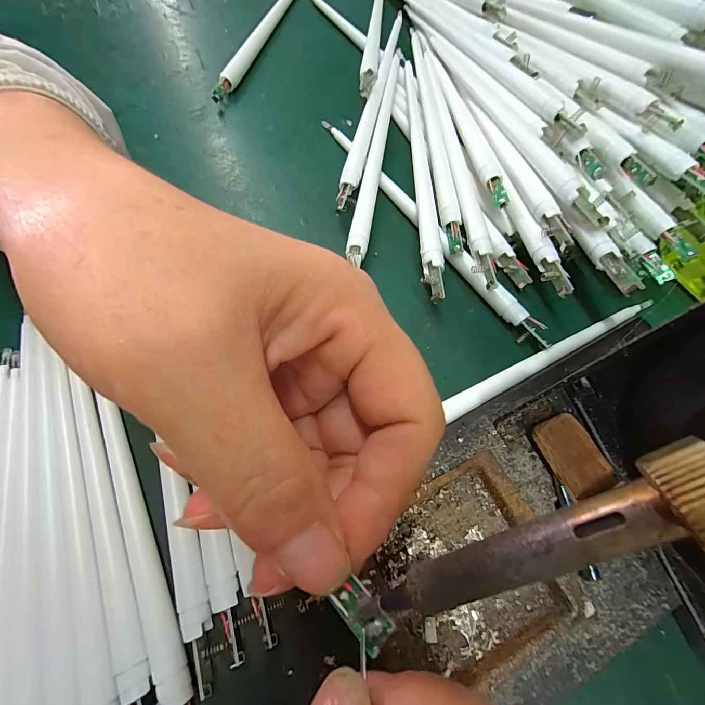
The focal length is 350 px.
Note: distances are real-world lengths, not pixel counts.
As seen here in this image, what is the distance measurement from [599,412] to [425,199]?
0.150 m

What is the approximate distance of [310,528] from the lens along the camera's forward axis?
7.1 cm

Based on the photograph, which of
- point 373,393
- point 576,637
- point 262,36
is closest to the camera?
point 373,393

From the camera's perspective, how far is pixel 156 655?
0.424 ft

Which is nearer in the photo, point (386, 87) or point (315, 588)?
point (315, 588)

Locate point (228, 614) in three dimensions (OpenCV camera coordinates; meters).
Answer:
(-0.048, 0.101, 0.136)

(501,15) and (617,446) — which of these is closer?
(617,446)

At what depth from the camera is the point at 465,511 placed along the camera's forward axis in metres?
0.157

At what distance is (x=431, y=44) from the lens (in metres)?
0.260

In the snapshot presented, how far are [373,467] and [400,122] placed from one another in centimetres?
24.8

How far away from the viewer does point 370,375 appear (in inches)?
3.39

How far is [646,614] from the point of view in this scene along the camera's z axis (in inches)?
5.36

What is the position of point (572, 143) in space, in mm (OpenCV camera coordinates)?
(122, -116, 196)

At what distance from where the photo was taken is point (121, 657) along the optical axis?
0.424 ft

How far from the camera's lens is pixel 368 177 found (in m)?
0.221

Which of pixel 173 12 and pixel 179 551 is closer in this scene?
pixel 179 551

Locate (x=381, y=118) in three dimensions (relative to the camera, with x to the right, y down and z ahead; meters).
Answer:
(0.020, -0.157, 0.237)

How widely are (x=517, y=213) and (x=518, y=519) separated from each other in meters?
0.158

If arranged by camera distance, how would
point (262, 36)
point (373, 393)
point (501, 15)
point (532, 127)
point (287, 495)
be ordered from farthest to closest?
point (262, 36) → point (501, 15) → point (532, 127) → point (373, 393) → point (287, 495)

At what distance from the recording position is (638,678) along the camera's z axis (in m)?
0.139

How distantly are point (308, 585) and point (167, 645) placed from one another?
0.103 m

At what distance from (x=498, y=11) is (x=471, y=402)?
0.271 m

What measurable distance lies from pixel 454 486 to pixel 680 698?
111mm
